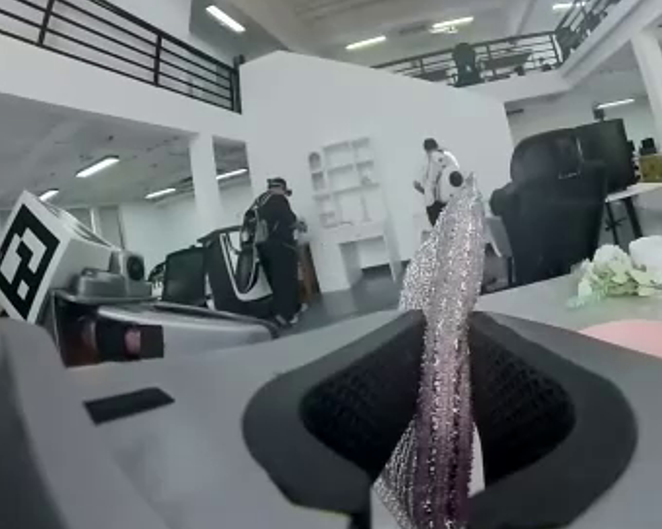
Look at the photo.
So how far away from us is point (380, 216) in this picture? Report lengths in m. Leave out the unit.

3.85

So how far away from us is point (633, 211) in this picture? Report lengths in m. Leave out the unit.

1.24

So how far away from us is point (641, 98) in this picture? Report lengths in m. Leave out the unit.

2.45

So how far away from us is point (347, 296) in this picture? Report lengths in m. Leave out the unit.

3.74

